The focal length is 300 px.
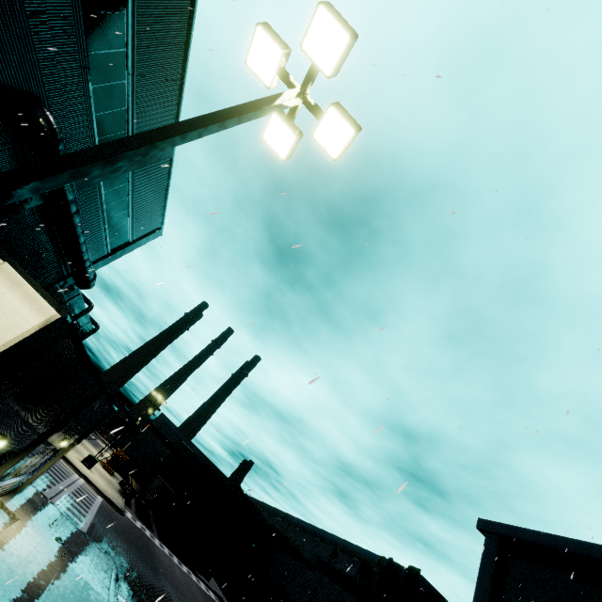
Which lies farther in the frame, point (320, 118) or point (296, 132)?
point (296, 132)

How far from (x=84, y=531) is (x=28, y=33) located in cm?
2252

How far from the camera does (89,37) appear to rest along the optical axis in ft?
31.4

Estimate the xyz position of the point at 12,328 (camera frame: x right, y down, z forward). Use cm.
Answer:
(-355, 34, 370)

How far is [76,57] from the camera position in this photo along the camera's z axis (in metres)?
9.62

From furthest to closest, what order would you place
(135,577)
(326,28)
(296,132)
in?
(135,577)
(296,132)
(326,28)

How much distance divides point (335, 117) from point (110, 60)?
34.5 ft

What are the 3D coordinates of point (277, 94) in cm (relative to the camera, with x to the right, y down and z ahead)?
(-38, -338, 492)

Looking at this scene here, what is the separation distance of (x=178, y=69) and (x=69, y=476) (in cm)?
3145

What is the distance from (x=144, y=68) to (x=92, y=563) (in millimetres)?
22143

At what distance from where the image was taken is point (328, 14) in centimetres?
439

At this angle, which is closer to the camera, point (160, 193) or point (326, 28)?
point (326, 28)

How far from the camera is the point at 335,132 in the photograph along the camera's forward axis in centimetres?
535

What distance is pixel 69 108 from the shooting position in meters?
10.7

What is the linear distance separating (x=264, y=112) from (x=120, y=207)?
16.2 meters

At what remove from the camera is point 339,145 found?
545cm

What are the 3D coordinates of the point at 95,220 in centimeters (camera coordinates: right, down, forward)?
(-1122, -439, 1644)

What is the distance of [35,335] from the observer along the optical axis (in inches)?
154

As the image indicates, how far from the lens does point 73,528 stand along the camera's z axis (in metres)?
16.2

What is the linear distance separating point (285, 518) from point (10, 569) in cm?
3867

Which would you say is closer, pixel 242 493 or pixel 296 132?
pixel 296 132

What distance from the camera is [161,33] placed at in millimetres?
11039

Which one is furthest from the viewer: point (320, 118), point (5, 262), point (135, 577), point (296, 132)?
point (135, 577)
